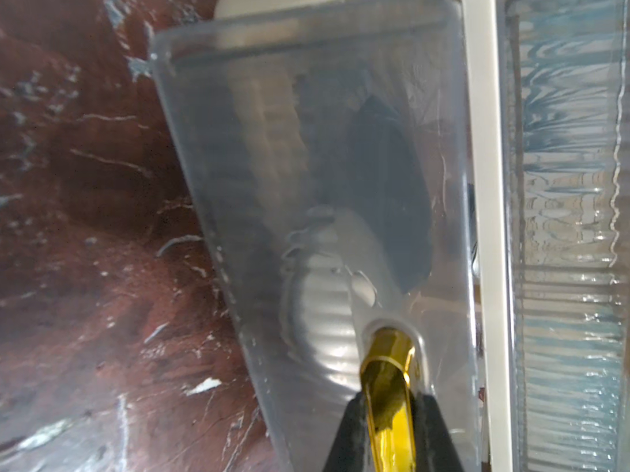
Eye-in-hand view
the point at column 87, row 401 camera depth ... 127 millimetres
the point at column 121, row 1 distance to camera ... 123 millimetres
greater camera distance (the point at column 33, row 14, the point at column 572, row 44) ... the point at column 33, row 14
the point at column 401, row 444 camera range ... 89 millimetres
